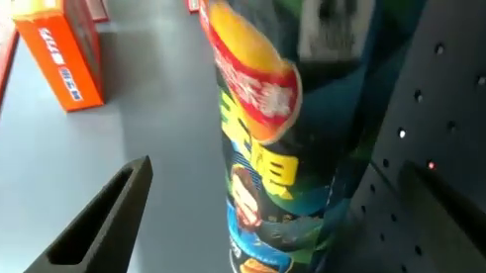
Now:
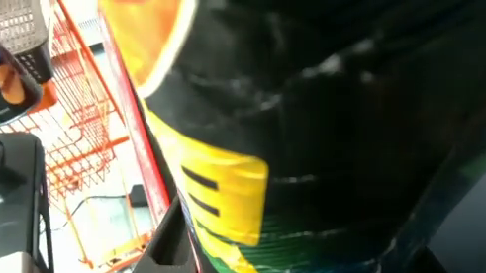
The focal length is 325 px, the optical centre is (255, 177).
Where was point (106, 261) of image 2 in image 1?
hidden
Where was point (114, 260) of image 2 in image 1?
hidden
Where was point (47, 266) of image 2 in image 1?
out of view
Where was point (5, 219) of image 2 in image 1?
out of view
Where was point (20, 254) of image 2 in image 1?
out of view
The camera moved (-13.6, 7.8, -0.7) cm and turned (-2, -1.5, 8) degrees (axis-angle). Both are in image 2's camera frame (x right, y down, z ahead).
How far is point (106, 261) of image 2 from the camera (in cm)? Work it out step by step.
In image 1: hidden, so can't triangulate
Depth by eye ≈ 113.5 cm
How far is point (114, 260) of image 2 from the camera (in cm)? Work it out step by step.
In image 1: hidden, so can't triangulate
Depth by eye ≈ 114.7 cm
